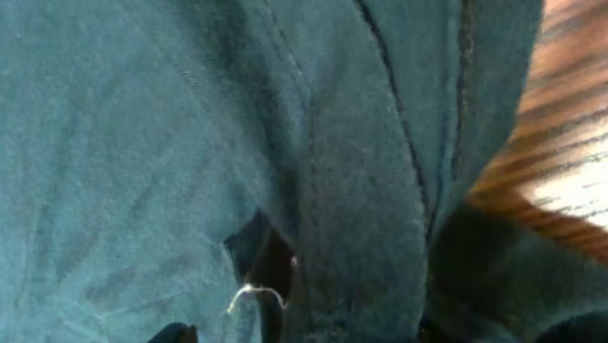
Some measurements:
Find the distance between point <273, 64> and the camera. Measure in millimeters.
It's 99 millimeters away.
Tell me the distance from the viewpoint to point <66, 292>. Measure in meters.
Point <66, 292> sits about 0.163 meters away.
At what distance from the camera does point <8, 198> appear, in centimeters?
I'd say 15.2 centimeters.
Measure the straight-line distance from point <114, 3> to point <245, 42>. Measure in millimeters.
Best guess: 31 millimeters.
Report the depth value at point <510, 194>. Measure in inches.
Roughly 4.0 inches from the viewpoint.
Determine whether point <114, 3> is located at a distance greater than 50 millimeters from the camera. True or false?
True
